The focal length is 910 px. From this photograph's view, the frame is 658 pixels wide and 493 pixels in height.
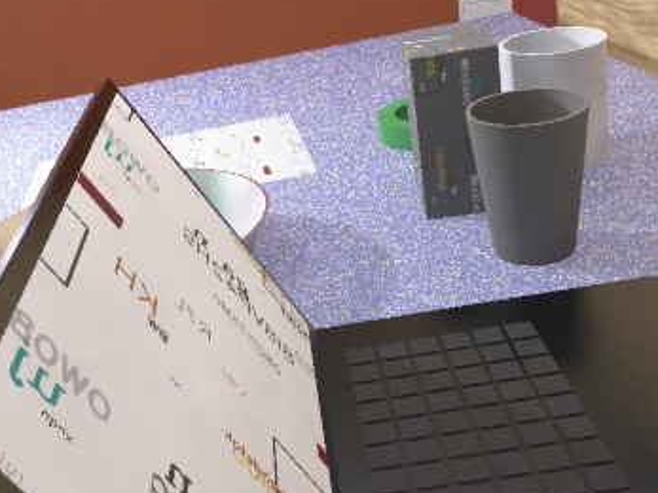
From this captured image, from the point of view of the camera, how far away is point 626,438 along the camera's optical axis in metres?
0.45

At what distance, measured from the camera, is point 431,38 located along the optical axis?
722 millimetres

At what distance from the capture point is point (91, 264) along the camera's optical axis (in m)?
0.33

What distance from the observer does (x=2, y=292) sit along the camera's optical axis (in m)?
0.27

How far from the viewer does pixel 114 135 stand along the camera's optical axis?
1.469 feet

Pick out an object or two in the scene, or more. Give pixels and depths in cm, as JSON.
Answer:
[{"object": "box", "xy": [438, 112], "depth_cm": 69.6}, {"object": "cup", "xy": [531, 169], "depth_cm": 60.2}]

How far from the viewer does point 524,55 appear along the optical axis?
74.4cm

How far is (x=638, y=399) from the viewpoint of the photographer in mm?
475

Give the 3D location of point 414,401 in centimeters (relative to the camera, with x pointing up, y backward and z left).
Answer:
(-8.3, -49.5, -4.5)

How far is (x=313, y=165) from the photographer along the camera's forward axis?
0.89m

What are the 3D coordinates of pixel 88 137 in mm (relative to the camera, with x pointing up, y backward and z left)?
(51, -413, 113)
